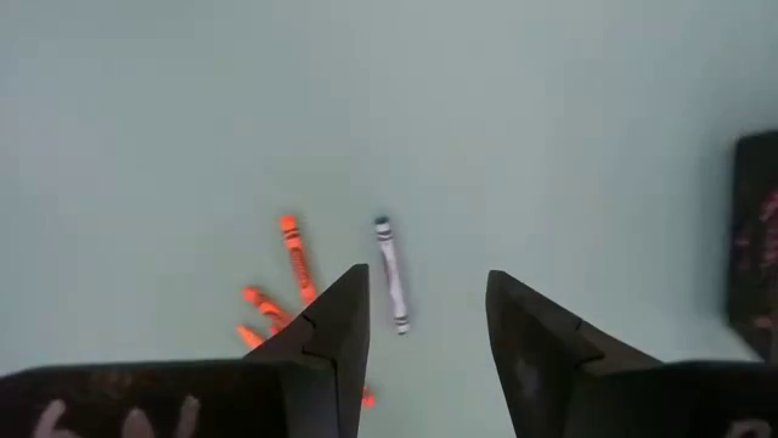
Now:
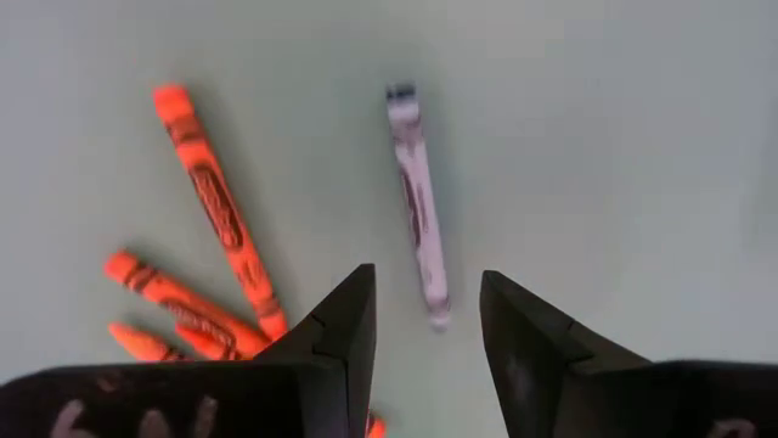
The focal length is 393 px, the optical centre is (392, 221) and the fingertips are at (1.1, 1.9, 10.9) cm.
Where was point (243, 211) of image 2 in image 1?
[310, 270]
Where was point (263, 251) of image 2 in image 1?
[317, 290]
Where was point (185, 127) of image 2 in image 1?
[291, 232]
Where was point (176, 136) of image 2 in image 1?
[286, 236]
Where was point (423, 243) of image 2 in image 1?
[392, 285]
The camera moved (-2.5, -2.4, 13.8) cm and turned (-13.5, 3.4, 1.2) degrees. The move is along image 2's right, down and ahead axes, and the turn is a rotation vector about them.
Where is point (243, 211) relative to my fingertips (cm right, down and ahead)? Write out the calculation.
In image 1: (310, 270)
Lens distortion: small
Corrected for the turn = (310, 270) rotated by (13.5, -3.4, -1.2) degrees = (286, 179)
Disparity in x = 286 - 243 = 43 px
Pixels from centre = 286 - 392 = -106 px
Depth = (focal length * move right - pixels from centre * move ahead) / disparity = (393 * (-2.5) - (-106) * 13.8) / 43 = (-982.5 - (-1462.8)) / 43 = 480.3 / 43 = 11.2 cm
Right of the camera = (x - centre x) * depth / focal length = (243 - 392) * 11.2 / 393 = -4.2 cm
Down from the camera = (y - centre y) * depth / focal length = (211 - 221) * 11.2 / 393 = -0.3 cm
From the fingertips = (right, down, depth) - fingertips = (-4.2, -0.3, 11.2) - (1.1, 1.9, 10.9) = (-5.3, -2.2, 0.3) cm
Between the fingers? no
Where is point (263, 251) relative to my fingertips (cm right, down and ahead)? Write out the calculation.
In image 1: (317, 290)
Lens distortion: small
Corrected for the turn = (317, 290) rotated by (13.5, -3.4, -1.2) degrees = (294, 199)
Disparity in y = 199 - 251 = -52 px
Pixels from centre = 199 - 221 = -22 px
Depth = (focal length * move down - pixels from centre * move ahead) / disparity = (393 * (-2.4) - (-22) * 13.8) / (-52) = (-943.2 - (-303.6)) / (-52) = -639.6 / (-52) = 12.3 cm
Right of the camera = (x - centre x) * depth / focal length = (263 - 392) * 12.3 / 393 = -4.0 cm
Down from the camera = (y - centre y) * depth / focal length = (251 - 221) * 12.3 / 393 = 0.9 cm
From the fingertips = (right, down, depth) - fingertips = (-4.0, 0.9, 12.3) - (1.1, 1.9, 10.9) = (-5.1, -1.0, 1.4) cm
Between the fingers? no
